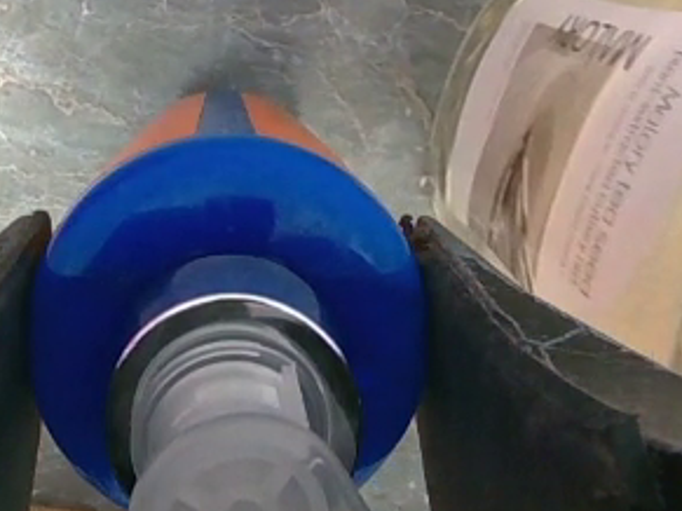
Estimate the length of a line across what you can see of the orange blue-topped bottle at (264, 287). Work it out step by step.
Actual size ≈ 5.2 cm
Opposite edges: (34, 310), (419, 273)
Size in pixels = √((419 - 34)² + (310 - 273)²) = 387 px
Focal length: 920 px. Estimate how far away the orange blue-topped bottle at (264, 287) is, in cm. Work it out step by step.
Distance from the camera = focal length · actual size / size in pixels = 920 · 5.2 / 387 = 12.4 cm
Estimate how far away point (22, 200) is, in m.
0.282
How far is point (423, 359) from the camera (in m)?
0.128
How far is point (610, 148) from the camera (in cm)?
16.4
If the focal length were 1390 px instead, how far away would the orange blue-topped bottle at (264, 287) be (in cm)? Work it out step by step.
Distance from the camera = focal length · actual size / size in pixels = 1390 · 5.2 / 387 = 18.7 cm
